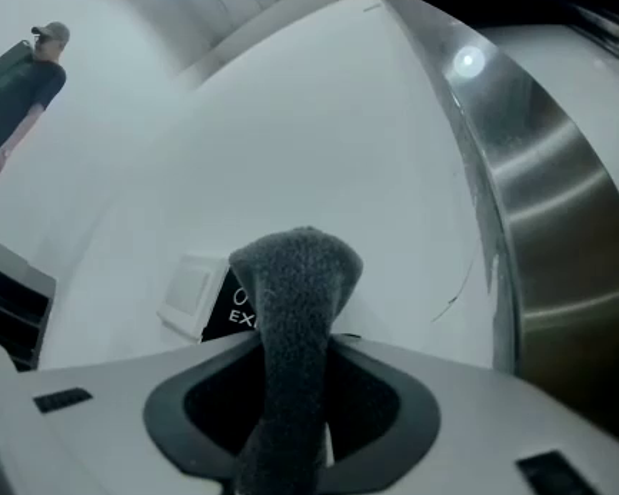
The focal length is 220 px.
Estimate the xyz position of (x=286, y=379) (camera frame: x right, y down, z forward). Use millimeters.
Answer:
(-9, 56, 84)

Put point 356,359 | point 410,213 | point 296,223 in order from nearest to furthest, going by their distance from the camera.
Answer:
point 356,359 < point 410,213 < point 296,223

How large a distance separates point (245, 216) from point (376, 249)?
0.468 feet

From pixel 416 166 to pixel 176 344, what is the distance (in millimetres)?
265

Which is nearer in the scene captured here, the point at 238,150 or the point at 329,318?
the point at 329,318

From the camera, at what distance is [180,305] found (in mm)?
198

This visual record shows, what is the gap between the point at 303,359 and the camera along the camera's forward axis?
0.086 metres

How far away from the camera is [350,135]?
0.662 feet

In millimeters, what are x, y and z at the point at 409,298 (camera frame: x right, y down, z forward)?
(56, 29, 115)

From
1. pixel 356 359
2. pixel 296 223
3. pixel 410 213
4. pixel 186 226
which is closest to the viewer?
pixel 356 359

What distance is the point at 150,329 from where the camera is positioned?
212mm

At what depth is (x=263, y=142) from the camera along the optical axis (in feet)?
0.928

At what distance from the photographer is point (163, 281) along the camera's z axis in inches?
9.46

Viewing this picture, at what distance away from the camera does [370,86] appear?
231 millimetres

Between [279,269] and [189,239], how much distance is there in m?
0.217

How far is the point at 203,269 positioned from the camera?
20.4cm

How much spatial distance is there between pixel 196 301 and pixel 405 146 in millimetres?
234

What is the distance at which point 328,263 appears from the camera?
0.094 m

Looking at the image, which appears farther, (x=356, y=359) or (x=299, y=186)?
(x=299, y=186)

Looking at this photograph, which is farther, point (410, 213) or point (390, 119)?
point (390, 119)

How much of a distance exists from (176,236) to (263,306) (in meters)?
0.255

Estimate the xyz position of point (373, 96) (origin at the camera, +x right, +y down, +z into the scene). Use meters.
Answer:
(0.080, -0.177, 0.216)

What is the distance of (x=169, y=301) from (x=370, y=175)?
0.793ft
